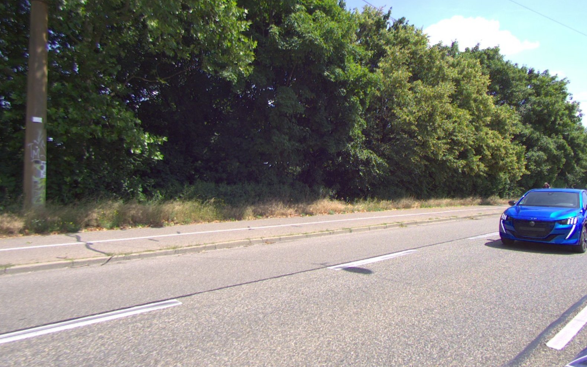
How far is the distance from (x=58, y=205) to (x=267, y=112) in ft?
25.9

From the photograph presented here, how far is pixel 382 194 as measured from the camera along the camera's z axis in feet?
67.5

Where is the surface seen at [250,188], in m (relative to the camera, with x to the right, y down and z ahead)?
(-1.76, 0.19, 14.91)

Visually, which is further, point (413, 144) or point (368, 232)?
point (413, 144)

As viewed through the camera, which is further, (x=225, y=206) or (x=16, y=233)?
(x=225, y=206)

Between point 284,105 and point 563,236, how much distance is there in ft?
29.5

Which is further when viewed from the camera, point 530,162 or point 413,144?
point 530,162

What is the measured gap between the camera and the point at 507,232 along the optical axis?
9.51m

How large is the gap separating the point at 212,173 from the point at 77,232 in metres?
6.34

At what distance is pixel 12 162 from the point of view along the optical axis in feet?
37.2

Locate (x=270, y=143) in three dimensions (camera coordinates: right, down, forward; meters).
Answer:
(-0.93, -1.55, 14.83)

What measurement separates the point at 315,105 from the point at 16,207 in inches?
424

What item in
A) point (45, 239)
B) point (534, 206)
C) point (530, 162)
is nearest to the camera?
point (45, 239)

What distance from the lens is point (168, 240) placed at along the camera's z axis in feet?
28.8

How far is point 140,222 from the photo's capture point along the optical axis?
10833 millimetres

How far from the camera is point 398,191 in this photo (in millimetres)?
21514

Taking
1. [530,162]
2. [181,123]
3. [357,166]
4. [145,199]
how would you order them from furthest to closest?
[530,162], [357,166], [181,123], [145,199]

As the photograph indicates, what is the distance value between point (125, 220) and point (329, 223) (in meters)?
6.48

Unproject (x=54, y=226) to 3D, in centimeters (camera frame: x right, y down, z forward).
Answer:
(-615, 106, 929)

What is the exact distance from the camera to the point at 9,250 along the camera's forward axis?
7.11 metres

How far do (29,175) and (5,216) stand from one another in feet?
3.96

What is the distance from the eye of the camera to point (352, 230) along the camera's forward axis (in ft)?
39.6

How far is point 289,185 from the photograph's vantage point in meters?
16.7
